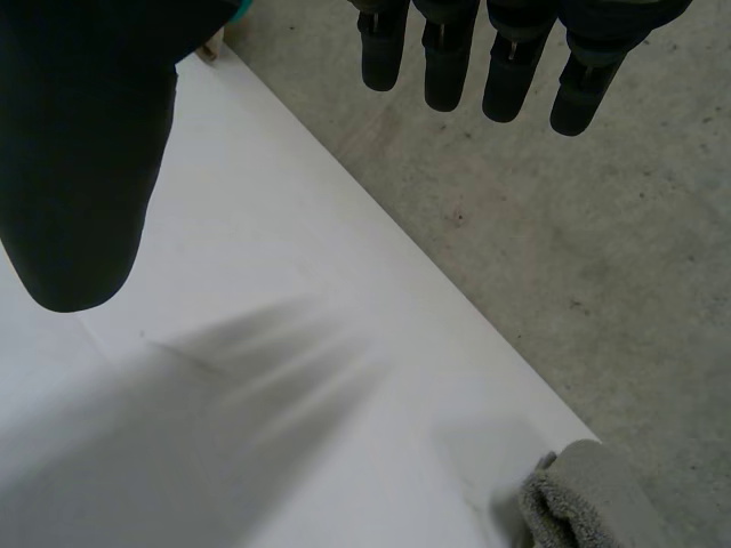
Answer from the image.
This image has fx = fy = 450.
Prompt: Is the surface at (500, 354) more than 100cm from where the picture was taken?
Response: No.

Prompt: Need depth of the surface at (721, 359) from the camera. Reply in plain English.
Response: From where the picture was taken, the surface at (721, 359) is about 56.2cm away.

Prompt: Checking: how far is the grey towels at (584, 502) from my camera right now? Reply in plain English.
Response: Seen from the camera, the grey towels at (584, 502) lies at a depth of 26.3cm.

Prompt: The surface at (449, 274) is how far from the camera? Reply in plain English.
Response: The surface at (449, 274) is at a depth of 68.9cm.

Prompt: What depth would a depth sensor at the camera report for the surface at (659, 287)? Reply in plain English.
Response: In camera coordinates, the surface at (659, 287) has a depth of 57.9cm.

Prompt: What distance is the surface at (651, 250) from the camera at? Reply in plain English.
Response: Measured from the camera, the surface at (651, 250) is 57.8cm away.

